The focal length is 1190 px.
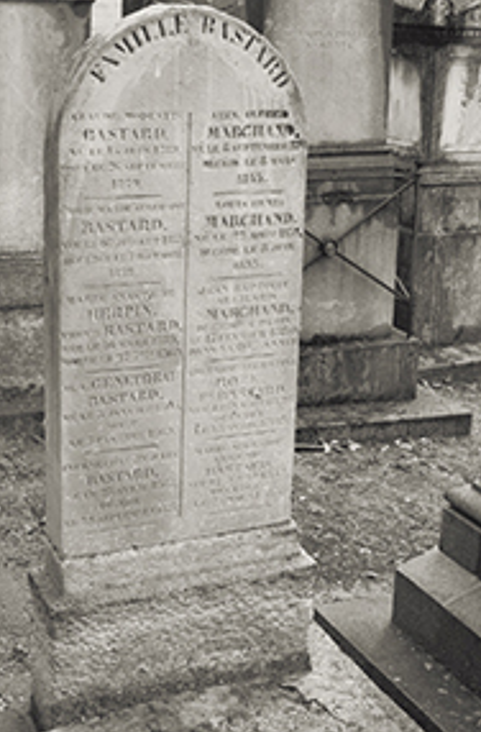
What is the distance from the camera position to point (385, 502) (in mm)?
6009

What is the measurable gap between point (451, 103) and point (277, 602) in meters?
5.08

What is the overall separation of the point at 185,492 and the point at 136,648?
490 millimetres

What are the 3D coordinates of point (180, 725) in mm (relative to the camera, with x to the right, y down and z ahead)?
(-175, 1041, 3522)

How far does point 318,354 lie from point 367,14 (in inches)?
76.3

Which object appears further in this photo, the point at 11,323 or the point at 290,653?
the point at 11,323

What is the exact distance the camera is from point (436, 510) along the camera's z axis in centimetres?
597

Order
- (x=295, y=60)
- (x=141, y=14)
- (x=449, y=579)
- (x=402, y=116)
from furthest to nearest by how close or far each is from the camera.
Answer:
(x=402, y=116) → (x=295, y=60) → (x=449, y=579) → (x=141, y=14)

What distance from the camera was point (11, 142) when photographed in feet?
21.4

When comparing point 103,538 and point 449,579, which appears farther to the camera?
point 449,579

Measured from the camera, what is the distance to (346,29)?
6.60 meters

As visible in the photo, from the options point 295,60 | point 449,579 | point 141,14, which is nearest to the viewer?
point 141,14

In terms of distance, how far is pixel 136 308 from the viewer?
11.5ft

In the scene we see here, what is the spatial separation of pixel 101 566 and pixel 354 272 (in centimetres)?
371

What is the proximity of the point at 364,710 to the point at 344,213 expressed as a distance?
3720 mm

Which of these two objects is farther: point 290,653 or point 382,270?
point 382,270

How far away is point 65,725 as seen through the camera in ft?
11.8

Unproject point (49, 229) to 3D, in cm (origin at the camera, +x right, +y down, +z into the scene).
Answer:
(-55, -40, 342)

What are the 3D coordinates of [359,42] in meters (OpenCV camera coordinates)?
(0.67, -1.83, 6.66)

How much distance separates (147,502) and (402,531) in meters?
2.33

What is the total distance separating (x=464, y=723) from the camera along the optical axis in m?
3.88

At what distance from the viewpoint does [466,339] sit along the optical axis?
8333 mm

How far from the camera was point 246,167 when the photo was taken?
3595 mm
